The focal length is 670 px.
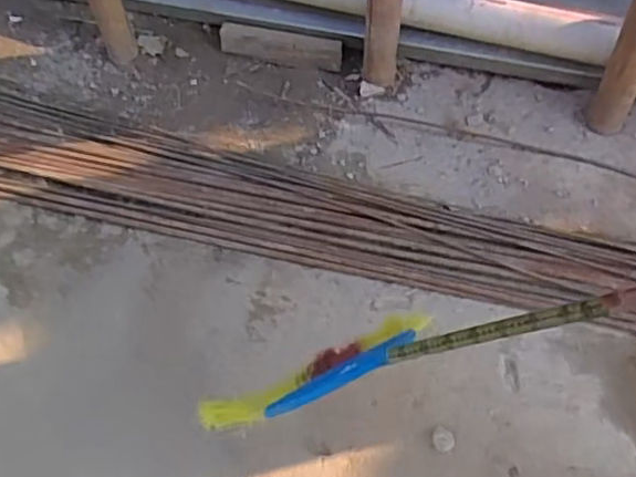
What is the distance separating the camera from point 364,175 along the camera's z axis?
135.5 cm

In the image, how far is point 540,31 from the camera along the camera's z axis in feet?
4.167

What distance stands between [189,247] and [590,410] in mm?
772

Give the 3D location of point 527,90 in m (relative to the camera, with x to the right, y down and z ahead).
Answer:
(0.449, -0.318, 1.383)

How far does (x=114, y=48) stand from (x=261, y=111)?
0.418m

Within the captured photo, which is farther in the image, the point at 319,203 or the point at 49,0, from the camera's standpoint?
the point at 49,0

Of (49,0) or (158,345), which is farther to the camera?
(49,0)

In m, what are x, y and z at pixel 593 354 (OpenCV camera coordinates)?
(0.473, 0.198, 1.134)

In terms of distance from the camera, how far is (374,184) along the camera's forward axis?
1.345 metres

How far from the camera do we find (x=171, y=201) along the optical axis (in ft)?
4.402

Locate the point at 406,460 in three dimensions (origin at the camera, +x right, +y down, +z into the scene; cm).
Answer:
(14.4, 35.1, 109.5)

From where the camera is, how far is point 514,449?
1.085 meters

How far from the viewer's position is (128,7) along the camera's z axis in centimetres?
161.8

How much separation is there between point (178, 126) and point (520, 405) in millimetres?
893

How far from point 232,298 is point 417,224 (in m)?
0.368

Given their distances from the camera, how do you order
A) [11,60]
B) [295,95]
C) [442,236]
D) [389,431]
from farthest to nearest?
[11,60]
[295,95]
[442,236]
[389,431]

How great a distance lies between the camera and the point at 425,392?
3.741ft

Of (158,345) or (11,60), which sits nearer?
(158,345)

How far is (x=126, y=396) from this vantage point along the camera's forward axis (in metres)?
1.223

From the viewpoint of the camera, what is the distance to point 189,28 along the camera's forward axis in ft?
5.224

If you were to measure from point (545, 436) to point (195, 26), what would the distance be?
3.835 ft

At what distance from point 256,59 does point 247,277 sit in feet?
1.796

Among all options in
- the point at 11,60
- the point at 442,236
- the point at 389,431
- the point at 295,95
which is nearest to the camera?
the point at 389,431
